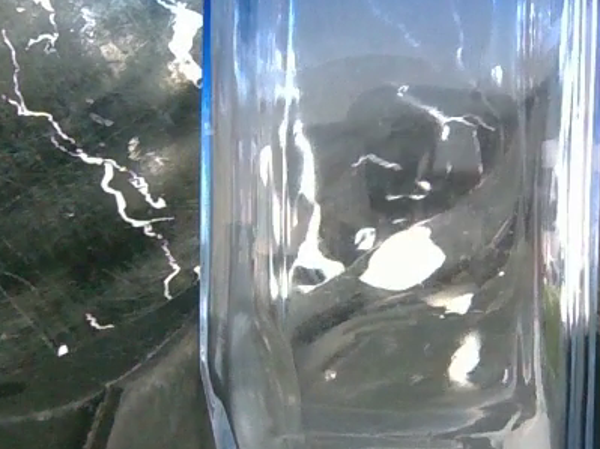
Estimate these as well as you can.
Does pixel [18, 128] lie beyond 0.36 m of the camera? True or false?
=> False.
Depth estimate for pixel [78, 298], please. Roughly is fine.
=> 20 cm from the camera.
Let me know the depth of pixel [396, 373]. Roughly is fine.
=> 9 cm from the camera.
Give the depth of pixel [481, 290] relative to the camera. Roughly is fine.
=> I'd say 9 cm.
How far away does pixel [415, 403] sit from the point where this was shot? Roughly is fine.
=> I'd estimate 9 cm.
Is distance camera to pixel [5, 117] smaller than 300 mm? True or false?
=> True.
